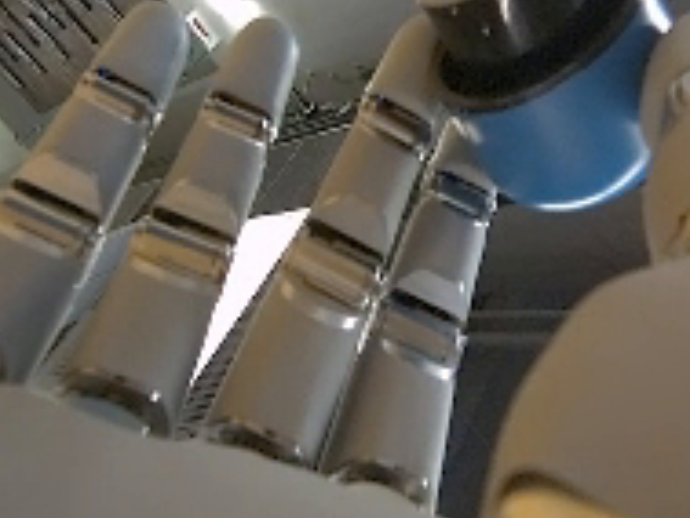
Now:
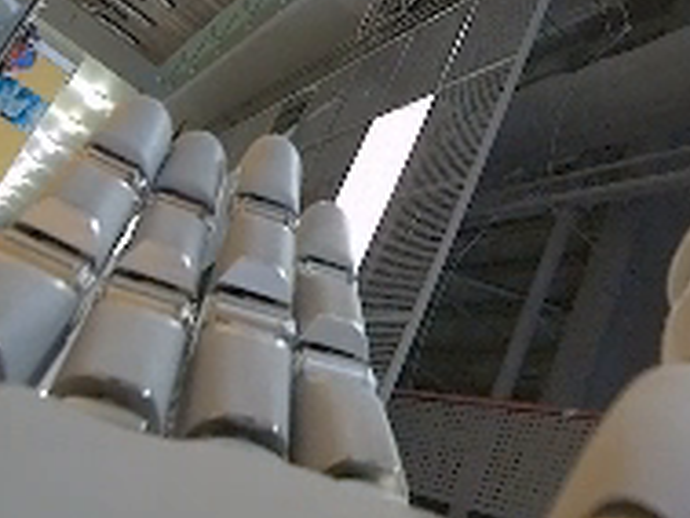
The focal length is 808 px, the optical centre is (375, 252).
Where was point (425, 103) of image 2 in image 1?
[303, 215]
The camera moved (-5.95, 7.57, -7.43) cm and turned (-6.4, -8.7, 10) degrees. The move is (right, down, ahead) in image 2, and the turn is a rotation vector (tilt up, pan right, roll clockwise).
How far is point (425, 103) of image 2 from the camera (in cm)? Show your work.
Same point in image 1: (303, 215)
Lens distortion: small, but non-square pixels can throw off triangulation
Depth ≈ 353.8 cm
